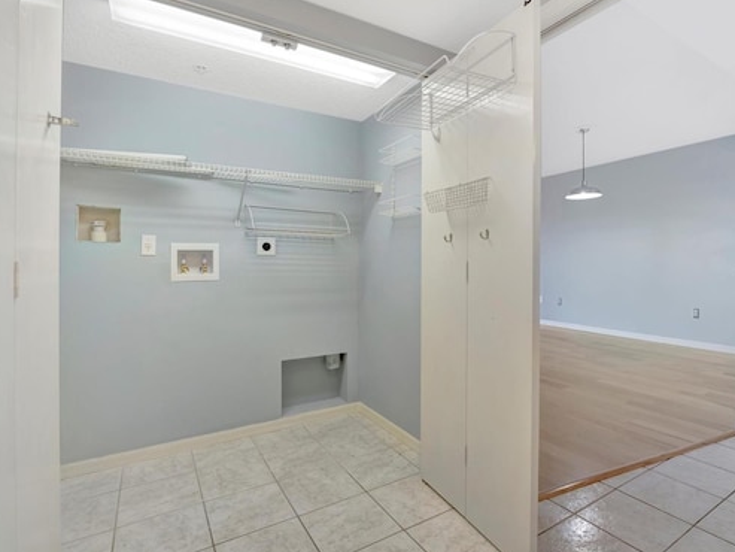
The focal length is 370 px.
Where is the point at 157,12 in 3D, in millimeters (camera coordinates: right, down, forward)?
(-974, -1246, 1829)

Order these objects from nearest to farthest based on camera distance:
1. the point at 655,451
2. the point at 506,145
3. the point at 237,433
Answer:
the point at 506,145
the point at 655,451
the point at 237,433

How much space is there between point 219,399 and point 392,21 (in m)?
2.52

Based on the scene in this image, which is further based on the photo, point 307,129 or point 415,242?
point 307,129

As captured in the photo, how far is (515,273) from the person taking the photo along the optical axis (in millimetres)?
1419

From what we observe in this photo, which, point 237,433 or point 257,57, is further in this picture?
point 237,433

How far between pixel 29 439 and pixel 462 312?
1.49m

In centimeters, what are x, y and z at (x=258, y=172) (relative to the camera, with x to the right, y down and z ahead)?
(-70, -69, 254)

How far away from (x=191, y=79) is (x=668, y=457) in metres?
3.73

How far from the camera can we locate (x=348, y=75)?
7.56 ft

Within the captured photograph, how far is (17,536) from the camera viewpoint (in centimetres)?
98

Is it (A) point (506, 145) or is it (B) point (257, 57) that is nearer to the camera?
(A) point (506, 145)

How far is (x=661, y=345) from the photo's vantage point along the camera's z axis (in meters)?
4.88

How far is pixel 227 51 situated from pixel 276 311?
168cm

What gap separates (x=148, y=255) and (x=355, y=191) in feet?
4.89

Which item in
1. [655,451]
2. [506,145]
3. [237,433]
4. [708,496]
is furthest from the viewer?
[237,433]

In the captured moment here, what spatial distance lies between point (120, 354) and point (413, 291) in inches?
72.0

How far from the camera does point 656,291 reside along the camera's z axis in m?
5.14

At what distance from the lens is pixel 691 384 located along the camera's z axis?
10.8 feet

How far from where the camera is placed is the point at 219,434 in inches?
106

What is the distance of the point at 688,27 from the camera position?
1.90 meters

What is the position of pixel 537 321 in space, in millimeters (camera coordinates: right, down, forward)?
(642, 167, 1343)

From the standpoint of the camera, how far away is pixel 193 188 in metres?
2.59
